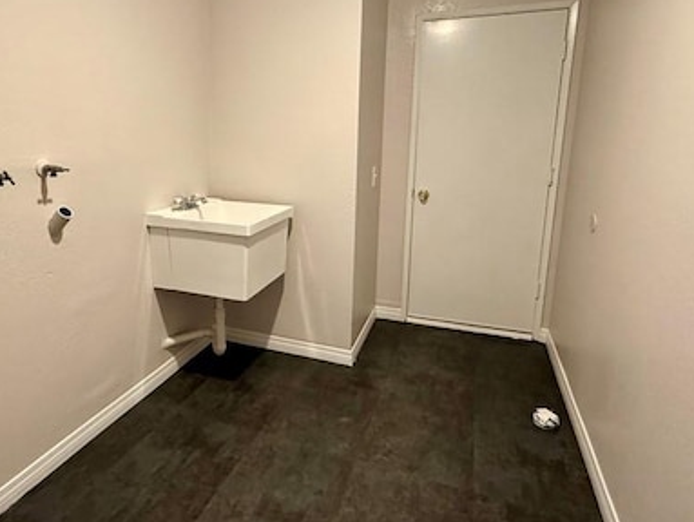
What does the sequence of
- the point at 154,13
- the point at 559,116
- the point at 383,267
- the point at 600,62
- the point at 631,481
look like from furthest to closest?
1. the point at 383,267
2. the point at 559,116
3. the point at 600,62
4. the point at 154,13
5. the point at 631,481

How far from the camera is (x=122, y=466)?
1.85m

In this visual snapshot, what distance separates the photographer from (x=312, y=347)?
2819mm

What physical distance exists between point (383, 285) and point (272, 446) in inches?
63.4

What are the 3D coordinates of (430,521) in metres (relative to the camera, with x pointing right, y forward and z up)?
(0.27, 1.78, -0.90)

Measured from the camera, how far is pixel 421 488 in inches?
75.7

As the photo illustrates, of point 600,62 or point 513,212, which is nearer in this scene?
point 600,62

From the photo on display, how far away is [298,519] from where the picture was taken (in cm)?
172

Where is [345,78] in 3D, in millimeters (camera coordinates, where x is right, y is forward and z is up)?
(-27, 2332, 945)

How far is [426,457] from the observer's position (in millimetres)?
2095

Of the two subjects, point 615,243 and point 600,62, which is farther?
point 600,62

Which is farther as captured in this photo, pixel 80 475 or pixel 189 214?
pixel 189 214

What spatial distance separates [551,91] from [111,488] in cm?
301

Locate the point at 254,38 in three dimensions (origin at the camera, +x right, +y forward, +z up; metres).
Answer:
(-0.52, 2.40, 1.23)

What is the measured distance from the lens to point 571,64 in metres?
2.76

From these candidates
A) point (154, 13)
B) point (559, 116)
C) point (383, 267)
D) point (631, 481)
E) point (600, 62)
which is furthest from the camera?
point (383, 267)

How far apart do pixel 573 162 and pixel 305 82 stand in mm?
1599

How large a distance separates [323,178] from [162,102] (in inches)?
36.5

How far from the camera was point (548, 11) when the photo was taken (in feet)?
8.94

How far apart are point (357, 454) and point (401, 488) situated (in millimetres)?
234

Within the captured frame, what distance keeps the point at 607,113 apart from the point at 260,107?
5.48 feet

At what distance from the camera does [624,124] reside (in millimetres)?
1945

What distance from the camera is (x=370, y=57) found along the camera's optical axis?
256cm
